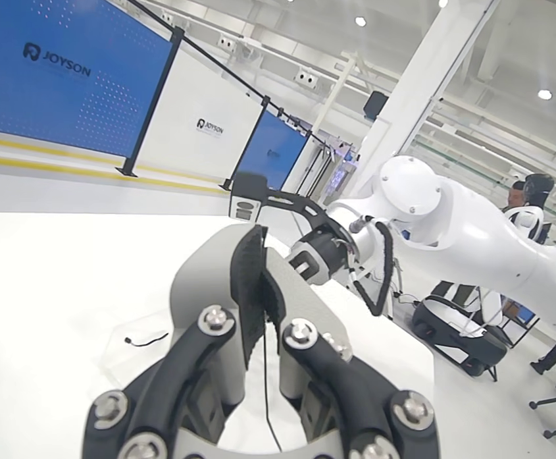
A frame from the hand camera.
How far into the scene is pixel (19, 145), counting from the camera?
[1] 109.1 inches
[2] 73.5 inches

2

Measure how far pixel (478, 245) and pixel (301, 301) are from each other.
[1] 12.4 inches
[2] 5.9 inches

1

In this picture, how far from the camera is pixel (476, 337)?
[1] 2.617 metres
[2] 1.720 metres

1

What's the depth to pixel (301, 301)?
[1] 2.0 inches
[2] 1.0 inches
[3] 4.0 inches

3

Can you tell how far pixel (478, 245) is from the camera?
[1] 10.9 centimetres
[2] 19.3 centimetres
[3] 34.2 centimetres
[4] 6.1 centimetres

3

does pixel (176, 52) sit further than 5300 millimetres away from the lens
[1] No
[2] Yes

1

